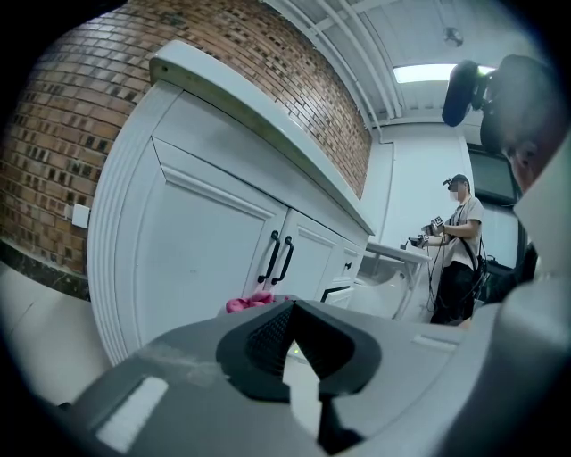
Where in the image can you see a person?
(455,251)

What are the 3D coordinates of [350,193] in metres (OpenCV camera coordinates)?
(0.194, -0.119, 0.400)

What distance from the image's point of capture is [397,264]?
3.418 ft

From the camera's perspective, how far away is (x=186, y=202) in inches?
6.88

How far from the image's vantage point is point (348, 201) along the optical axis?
0.403 meters

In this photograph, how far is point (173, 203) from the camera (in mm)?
162

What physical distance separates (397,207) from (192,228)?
1.921 m

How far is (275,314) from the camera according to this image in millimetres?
80

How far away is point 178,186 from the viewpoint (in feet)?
0.533

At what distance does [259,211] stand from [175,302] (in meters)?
0.236

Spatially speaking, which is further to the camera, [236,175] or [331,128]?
[331,128]

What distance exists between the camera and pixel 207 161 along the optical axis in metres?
0.178

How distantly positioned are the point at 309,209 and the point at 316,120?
0.993 metres

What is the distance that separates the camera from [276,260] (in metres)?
0.307

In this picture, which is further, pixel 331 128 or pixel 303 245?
pixel 331 128

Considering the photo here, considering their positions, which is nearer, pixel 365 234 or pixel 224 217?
pixel 224 217

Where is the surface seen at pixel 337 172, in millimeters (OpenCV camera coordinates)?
(130, -156, 335)

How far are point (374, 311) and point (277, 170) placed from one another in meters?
1.164

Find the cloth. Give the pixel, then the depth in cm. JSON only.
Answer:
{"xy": [251, 303], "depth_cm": 25.0}
